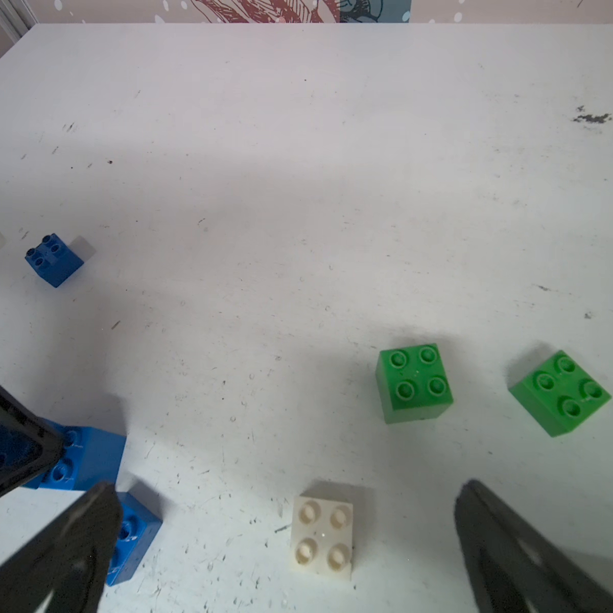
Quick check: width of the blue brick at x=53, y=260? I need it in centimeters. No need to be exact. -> 4
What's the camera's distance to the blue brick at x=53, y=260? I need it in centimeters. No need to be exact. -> 29
